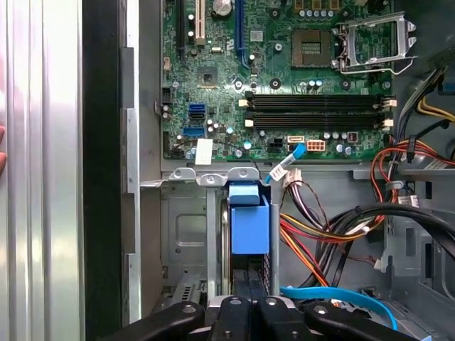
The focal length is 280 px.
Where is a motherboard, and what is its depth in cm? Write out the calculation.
Position in the image: (254, 83)
Edges: (162, 80), (392, 80)
Size in pixels = 392 - 162 = 230 px
True size ≈ 24.6 cm
Depth = focal length × true size / size in pixels = 280 × 24.6 / 230 = 29.9 cm
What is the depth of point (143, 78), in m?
0.24
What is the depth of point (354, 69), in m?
0.30
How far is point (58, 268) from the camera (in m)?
0.31
